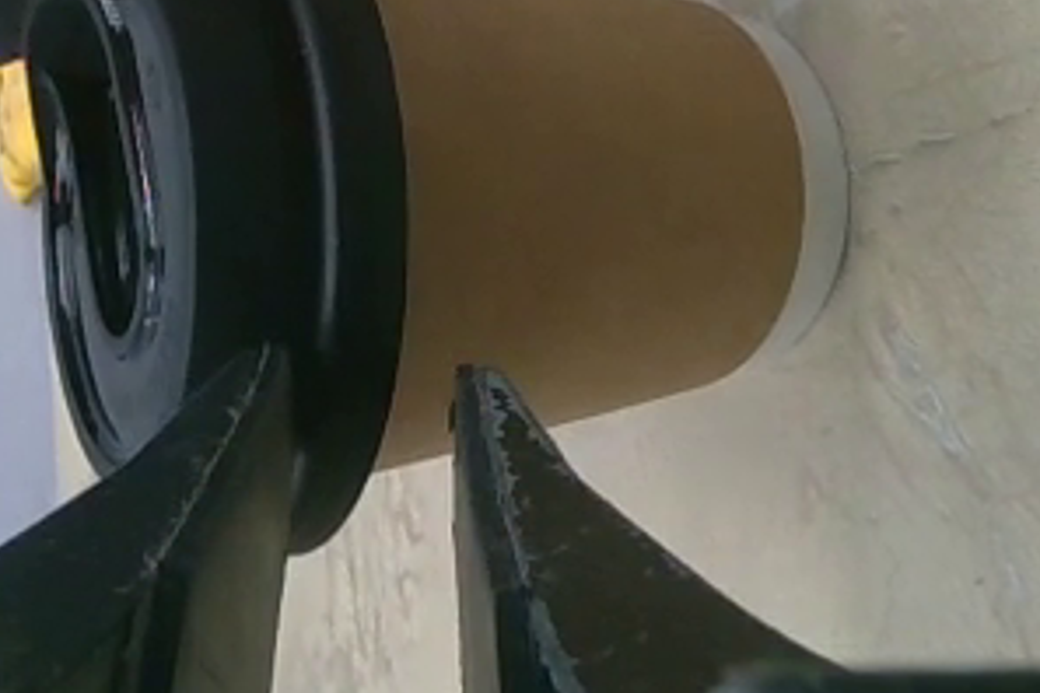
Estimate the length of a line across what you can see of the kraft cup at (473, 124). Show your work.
Real span ≈ 11.4 cm
Opposite edges: (49, 297), (733, 19)
Apparent span = √((733 − 49)² + (297 − 19)²) = 738 px
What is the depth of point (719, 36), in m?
0.214
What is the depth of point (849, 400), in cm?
21.4
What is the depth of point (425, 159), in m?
0.162
